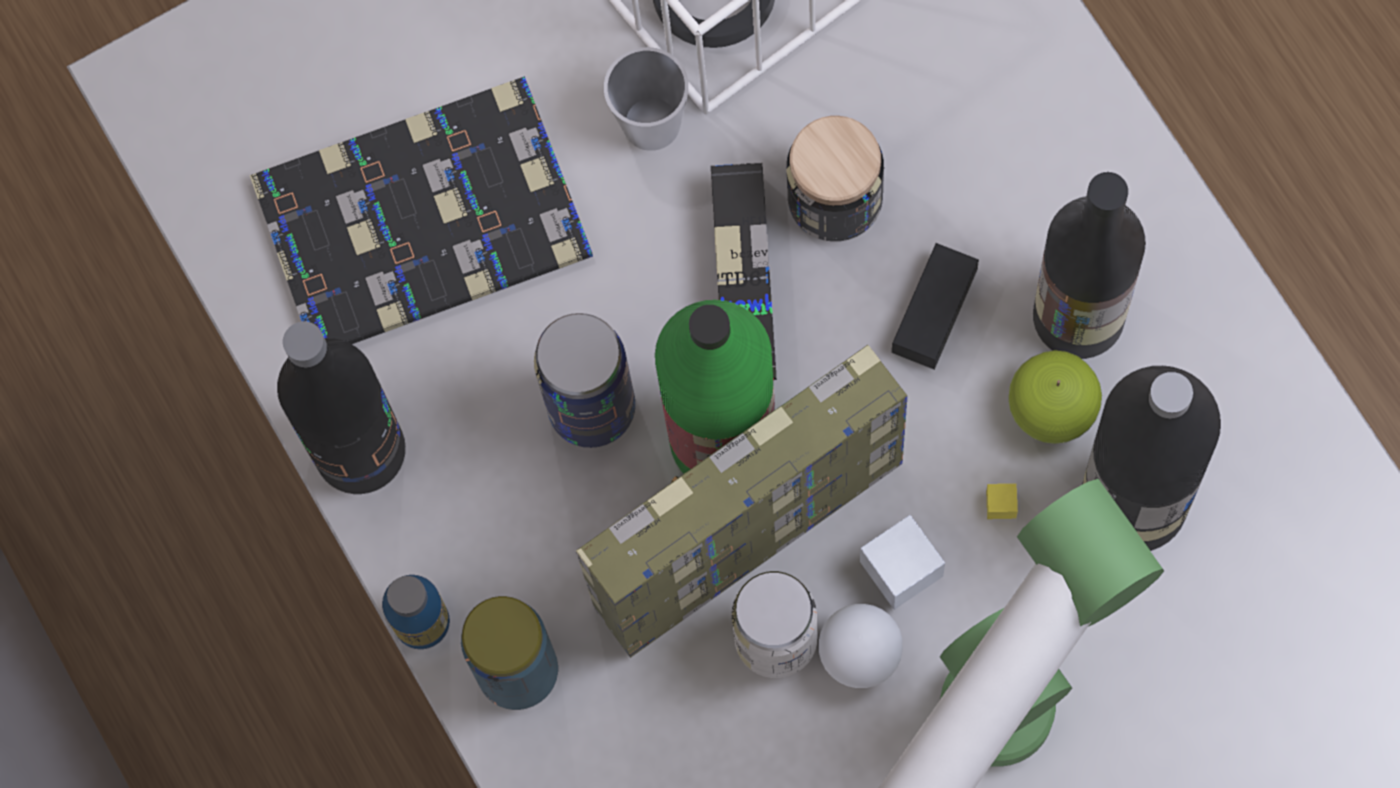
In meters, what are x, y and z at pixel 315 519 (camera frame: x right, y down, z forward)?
(-0.399, 0.130, 3.424)

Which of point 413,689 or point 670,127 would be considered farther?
point 413,689

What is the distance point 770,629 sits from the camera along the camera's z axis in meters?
2.536

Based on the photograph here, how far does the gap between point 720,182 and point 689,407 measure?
0.314 metres

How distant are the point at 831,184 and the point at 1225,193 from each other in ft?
3.124

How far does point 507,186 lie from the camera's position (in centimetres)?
275.1

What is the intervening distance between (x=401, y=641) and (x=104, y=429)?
0.909 m

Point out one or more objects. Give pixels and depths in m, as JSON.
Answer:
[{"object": "bottle", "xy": [416, 611], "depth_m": 2.567}, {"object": "box", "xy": [935, 306], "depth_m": 2.691}]

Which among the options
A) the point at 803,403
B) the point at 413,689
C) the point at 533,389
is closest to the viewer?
the point at 803,403

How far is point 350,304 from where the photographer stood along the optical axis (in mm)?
2727

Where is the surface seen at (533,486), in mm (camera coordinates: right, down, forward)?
(-136, 75, 2690)

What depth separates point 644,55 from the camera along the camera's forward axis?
271.1 centimetres

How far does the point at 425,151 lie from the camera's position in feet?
9.065

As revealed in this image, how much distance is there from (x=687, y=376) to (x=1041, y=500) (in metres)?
0.379

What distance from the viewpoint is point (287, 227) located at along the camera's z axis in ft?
9.018

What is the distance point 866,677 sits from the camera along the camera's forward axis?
2584mm

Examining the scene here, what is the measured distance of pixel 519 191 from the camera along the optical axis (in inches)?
108.25

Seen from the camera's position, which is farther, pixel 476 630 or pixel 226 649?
pixel 226 649
